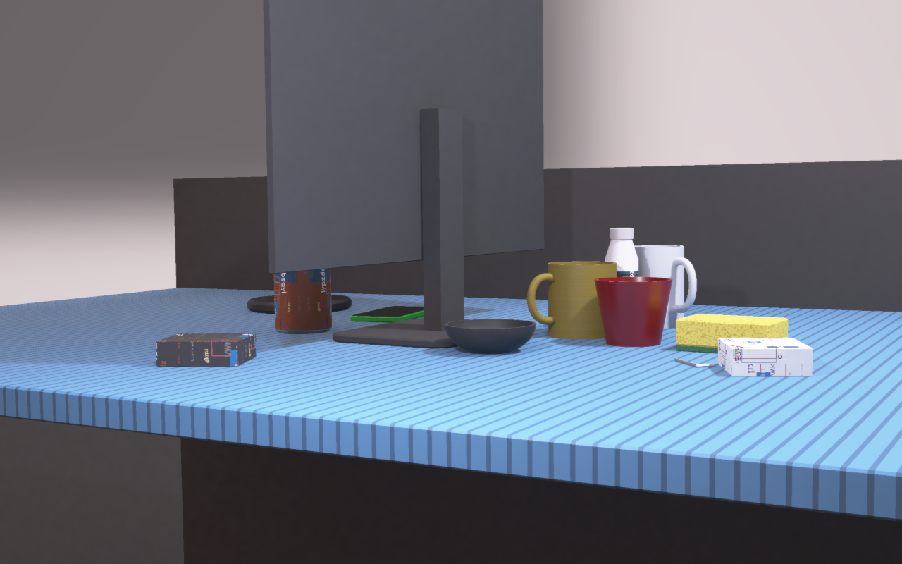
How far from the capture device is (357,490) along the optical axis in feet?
7.099

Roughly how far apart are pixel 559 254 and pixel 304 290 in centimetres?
59.1

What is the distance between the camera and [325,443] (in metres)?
0.906

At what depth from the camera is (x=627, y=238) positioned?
4.751ft

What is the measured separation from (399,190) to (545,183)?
0.612m

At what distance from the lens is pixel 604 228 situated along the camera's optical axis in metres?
1.890

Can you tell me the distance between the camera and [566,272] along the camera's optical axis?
1.391 m

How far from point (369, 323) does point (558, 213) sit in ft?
1.533

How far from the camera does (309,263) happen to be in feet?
4.023

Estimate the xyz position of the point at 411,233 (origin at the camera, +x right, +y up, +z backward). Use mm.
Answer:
(-48, 59, -1392)

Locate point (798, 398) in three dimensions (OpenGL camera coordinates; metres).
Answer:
(0.290, -0.097, -0.963)

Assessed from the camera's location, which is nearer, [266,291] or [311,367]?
[311,367]

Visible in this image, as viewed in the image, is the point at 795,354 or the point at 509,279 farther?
the point at 509,279

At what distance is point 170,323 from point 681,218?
0.800 metres

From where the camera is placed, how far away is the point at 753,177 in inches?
69.58

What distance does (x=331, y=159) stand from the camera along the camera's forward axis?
1.254 m

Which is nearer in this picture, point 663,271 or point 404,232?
point 404,232

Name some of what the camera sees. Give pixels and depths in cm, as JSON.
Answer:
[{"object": "mug", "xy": [571, 299], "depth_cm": 139.0}, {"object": "hex key", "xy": [693, 364], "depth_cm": 115.2}]
